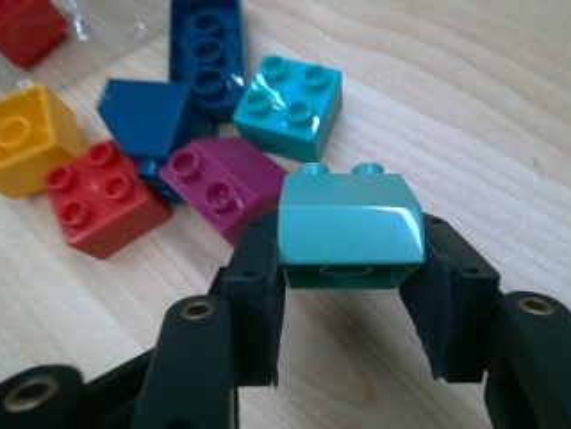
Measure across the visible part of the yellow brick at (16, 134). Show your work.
Physical size ≈ 3.8 cm
Edges: (2, 97), (40, 192)
Apparent size = √((40 - 2)² + (192 - 97)²) = 102 px
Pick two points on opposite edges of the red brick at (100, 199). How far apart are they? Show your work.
Physical size ≈ 3.5 cm
Edges: (75, 159), (128, 242)
Apparent size = √((128 - 75)² + (242 - 159)²) = 98 px
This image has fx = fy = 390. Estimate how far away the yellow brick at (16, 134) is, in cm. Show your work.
Distance = focal length · physical size / apparent size = 390 · 3.8 / 102 = 14.5 cm
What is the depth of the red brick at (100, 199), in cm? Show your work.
Distance = focal length · physical size / apparent size = 390 · 3.5 / 98 = 13.9 cm
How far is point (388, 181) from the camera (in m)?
0.095
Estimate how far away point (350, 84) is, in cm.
16.3
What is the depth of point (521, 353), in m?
0.060
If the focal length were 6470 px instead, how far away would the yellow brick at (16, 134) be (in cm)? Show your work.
Distance = focal length · physical size / apparent size = 6470 · 3.8 / 102 = 241.0 cm
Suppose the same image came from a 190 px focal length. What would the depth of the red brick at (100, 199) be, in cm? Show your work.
Distance = focal length · physical size / apparent size = 190 · 3.5 / 98 = 6.8 cm
